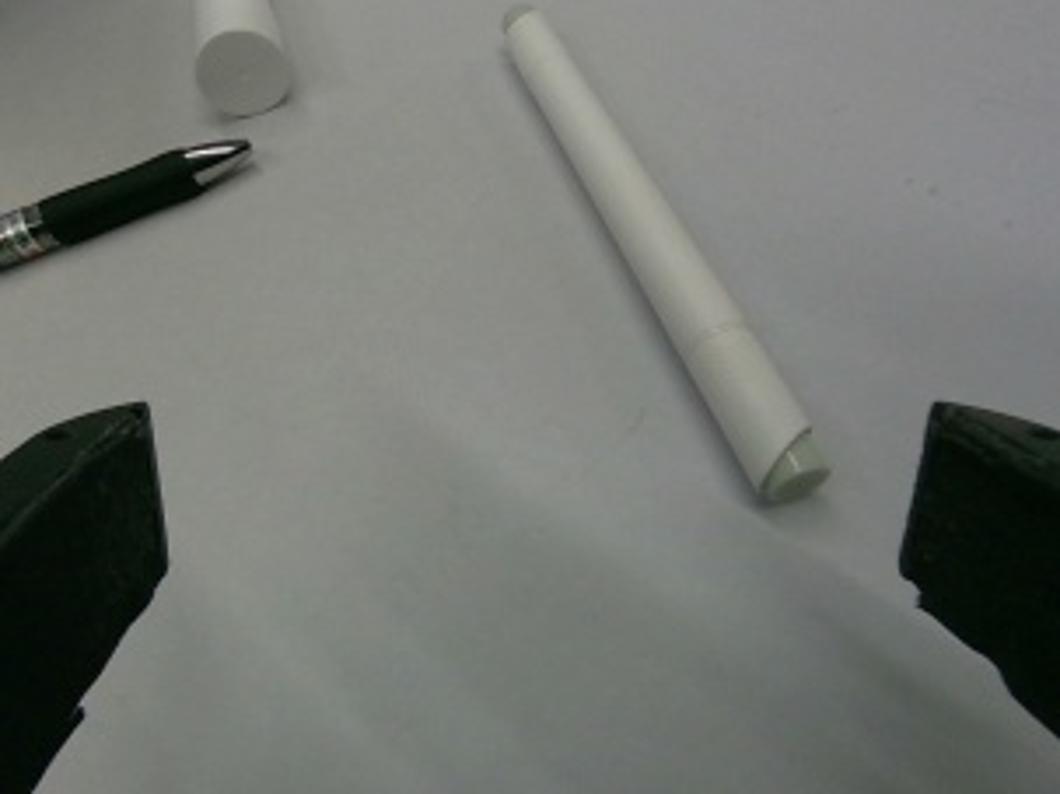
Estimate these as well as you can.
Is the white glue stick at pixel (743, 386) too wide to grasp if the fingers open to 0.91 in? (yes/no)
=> no
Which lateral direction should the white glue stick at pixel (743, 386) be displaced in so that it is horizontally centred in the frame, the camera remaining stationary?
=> left
